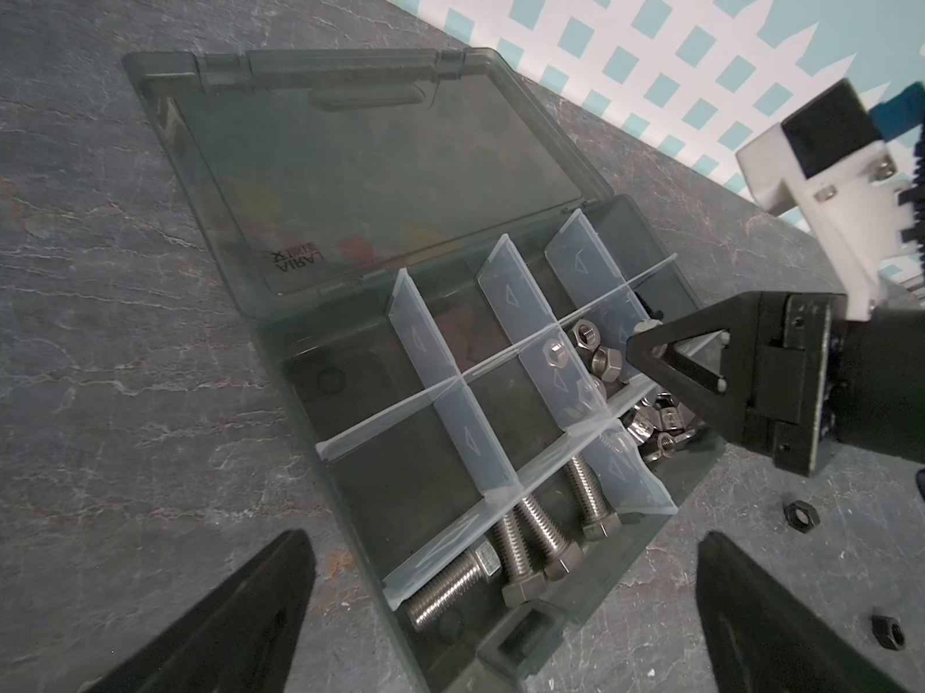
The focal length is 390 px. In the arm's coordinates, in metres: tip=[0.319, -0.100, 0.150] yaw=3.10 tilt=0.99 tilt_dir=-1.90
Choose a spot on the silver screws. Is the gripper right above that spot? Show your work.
Silver screws: at (543, 535)
Spot straight below the gripper: (392, 548)
Gap right in the image ≈ 0.084 m
Gap up in the image ≈ 0.005 m
Image right, in the arm's axes = (cos(yaw), sin(yaw)) = (cos(3.10), sin(3.10)) = (-0.999, 0.042)
Image up, in the arm's axes = (-sin(yaw), cos(yaw)) = (-0.042, -0.999)
Move = gap right * image right + gap up * image up = 0.084 * (-0.999, 0.042) + 0.005 * (-0.042, -0.999) = (-0.084, -0.001) m
New position = tip + move = (0.319, -0.100) + (-0.084, -0.001) = (0.235, -0.101) m
Distance to move = sqrt((-0.084)^2 + (-0.001)^2) = 0.084 m
Lined up (within 0.02 m)? 0.084 >= 0.02, so no
